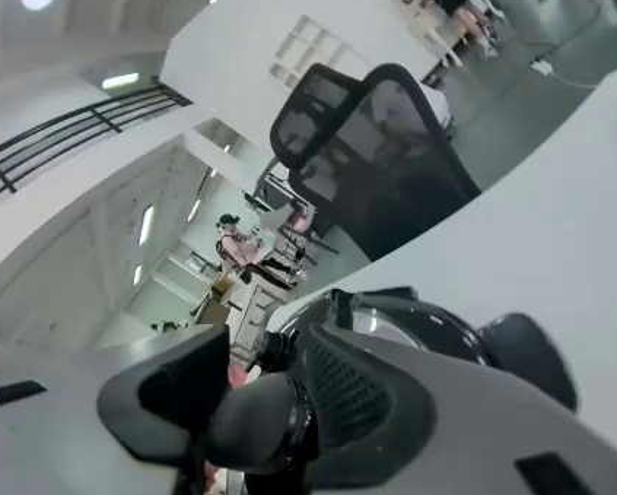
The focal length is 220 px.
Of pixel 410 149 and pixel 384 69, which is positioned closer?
pixel 384 69

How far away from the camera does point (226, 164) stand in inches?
107.07

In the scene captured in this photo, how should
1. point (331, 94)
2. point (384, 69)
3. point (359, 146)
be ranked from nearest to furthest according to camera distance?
1. point (384, 69)
2. point (331, 94)
3. point (359, 146)

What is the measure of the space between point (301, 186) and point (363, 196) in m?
0.230

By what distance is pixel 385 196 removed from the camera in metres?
0.721

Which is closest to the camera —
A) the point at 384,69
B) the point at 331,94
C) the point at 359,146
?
the point at 384,69

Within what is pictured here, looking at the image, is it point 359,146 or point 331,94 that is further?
point 359,146

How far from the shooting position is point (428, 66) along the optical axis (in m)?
2.280

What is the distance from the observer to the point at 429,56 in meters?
2.190

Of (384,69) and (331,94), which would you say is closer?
(384,69)

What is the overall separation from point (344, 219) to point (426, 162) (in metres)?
0.344

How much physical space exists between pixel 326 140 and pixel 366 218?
30.8 centimetres

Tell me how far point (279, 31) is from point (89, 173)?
282.6cm

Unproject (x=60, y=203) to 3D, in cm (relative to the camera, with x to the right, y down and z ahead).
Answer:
(-243.8, -35.2, 133.5)

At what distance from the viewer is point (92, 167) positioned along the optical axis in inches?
61.96

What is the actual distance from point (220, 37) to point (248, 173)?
1.988 meters

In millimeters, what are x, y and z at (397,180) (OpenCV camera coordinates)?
(286, -204, 672)

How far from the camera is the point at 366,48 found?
2.248 m

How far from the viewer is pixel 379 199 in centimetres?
73.3

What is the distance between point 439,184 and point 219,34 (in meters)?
3.344

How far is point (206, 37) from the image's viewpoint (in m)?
2.006

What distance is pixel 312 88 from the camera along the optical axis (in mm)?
544

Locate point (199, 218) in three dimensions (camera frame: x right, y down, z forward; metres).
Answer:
(-2.206, -0.560, 4.084)
